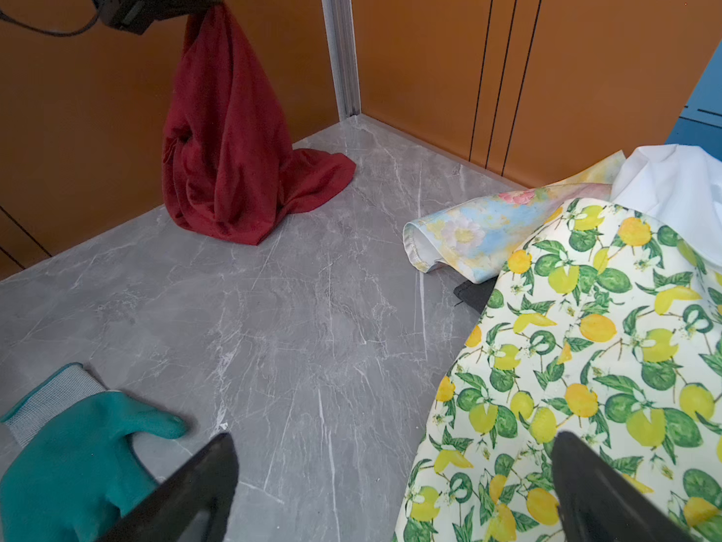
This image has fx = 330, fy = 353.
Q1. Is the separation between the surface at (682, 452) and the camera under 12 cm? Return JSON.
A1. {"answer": false}

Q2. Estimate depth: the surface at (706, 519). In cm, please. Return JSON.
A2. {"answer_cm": 18.5}

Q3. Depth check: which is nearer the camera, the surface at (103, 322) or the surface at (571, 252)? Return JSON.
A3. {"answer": "surface at (571, 252)"}

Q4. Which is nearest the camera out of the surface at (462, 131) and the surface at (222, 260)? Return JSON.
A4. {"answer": "surface at (222, 260)"}

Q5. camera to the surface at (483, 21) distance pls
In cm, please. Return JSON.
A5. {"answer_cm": 47.6}

